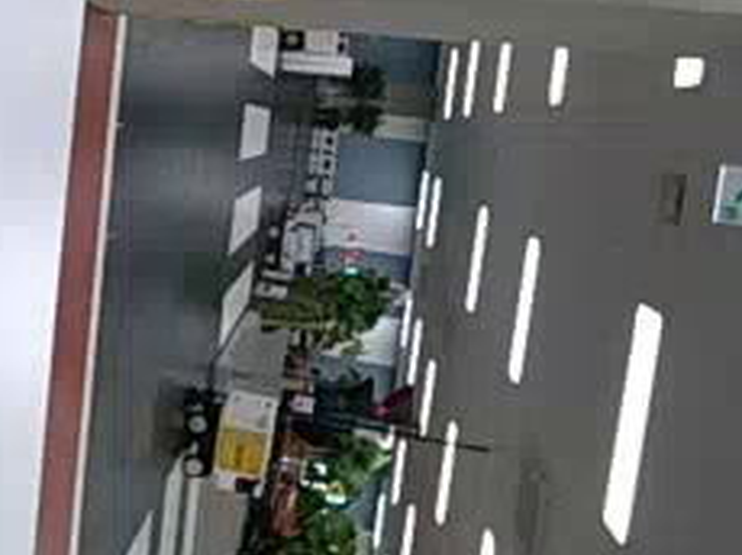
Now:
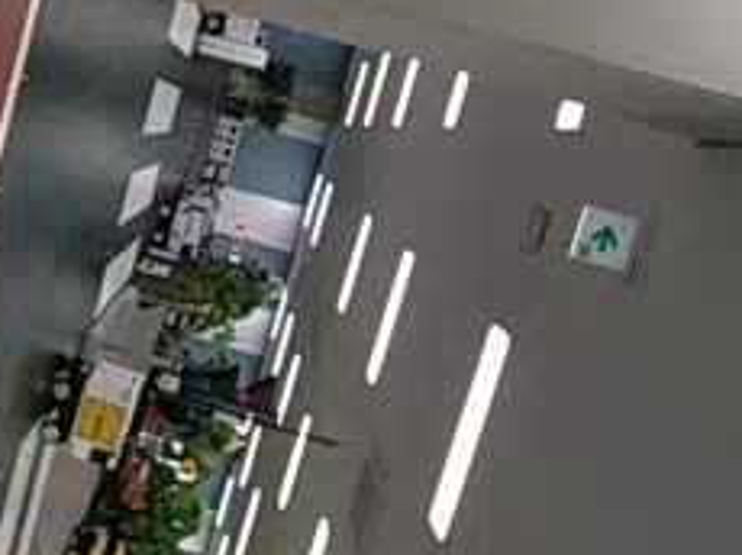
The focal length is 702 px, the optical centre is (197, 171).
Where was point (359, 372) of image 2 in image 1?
[501, 372]
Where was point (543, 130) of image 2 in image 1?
[661, 91]
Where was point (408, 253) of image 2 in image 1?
[532, 241]
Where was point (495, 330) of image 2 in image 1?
[643, 312]
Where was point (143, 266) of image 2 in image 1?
[260, 290]
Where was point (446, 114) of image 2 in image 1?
[550, 91]
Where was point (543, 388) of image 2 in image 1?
[709, 368]
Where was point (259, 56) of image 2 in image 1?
[344, 64]
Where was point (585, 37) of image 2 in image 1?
out of view
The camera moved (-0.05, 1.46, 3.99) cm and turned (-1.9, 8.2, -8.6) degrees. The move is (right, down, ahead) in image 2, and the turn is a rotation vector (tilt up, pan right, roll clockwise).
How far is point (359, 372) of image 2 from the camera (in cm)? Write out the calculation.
In image 1: (501, 372)
Lens distortion: small
Without the rotation = (501, 372) rotated by (1.9, -8.2, 8.6) degrees = (357, 372)
Parallax in x = 357 - 359 = -2 px, too small to triangulate
Depth by eye ≈ 689.3 cm
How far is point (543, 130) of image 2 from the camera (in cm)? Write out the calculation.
In image 1: (661, 91)
Lens distortion: small
Without the rotation = (661, 91) rotated by (1.9, -8.2, 8.6) degrees = (537, 133)
Parallax in x = 537 - 543 = -6 px, too small to triangulate
Depth by eye ≈ 413.9 cm
